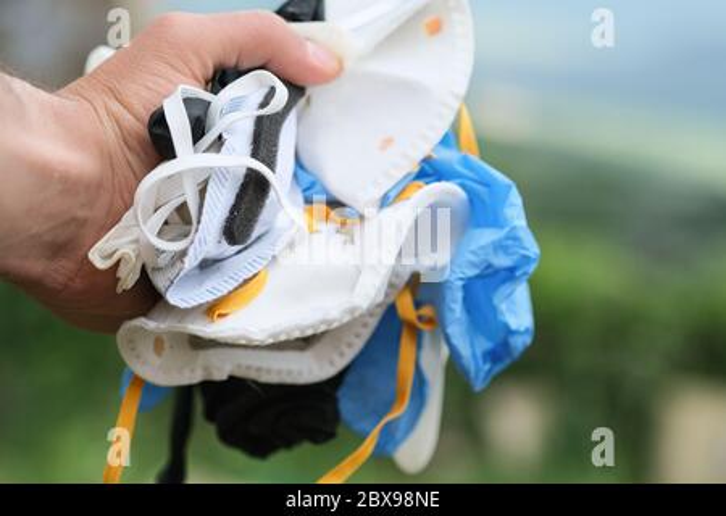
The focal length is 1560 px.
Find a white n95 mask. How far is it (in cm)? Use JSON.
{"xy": [305, 292], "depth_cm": 58.0}
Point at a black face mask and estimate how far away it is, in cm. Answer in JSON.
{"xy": [255, 418], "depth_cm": 67.6}
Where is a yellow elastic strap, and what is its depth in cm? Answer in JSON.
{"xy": [400, 382], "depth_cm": 63.6}
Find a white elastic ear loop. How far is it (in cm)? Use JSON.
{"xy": [191, 166], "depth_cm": 54.8}
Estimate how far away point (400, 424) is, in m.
0.674
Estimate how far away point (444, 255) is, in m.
0.618
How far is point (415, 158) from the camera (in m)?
0.614
